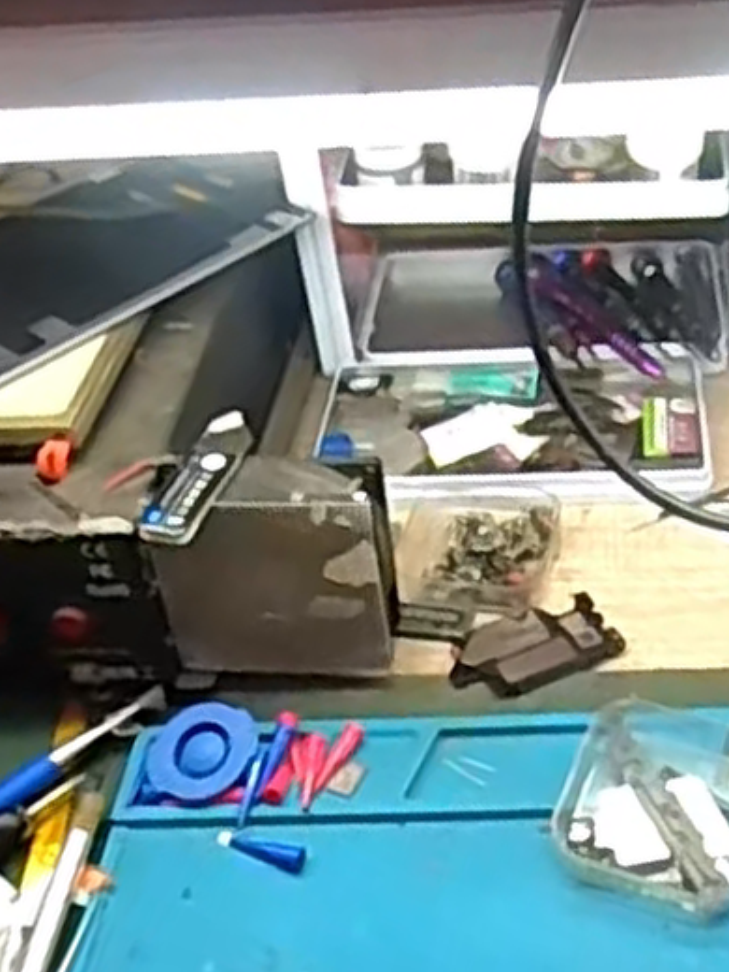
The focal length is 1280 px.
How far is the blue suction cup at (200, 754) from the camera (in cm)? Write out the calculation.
Opposite edges: (143, 754), (256, 754)
Real size ~ 3.9 cm
Size in the image = 256 - 143 = 113 px
Depth = focal length * real size / size in the image = 1280 * 3.9 / 113 = 44.2 cm
